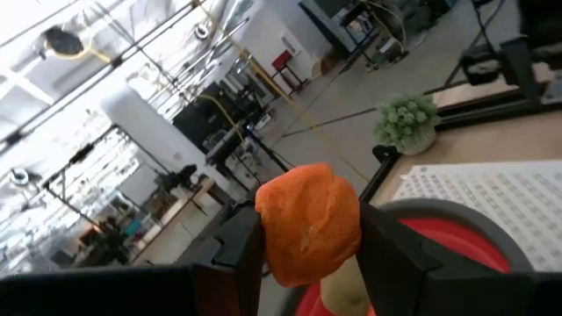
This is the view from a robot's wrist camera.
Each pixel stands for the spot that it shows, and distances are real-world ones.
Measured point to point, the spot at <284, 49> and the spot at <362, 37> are 1.8 metres apart.
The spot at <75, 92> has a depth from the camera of 4.2 metres.
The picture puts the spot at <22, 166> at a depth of 3.8 metres.
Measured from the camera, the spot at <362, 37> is 5.2 metres away.
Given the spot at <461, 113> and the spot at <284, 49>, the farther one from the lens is the spot at <284, 49>.
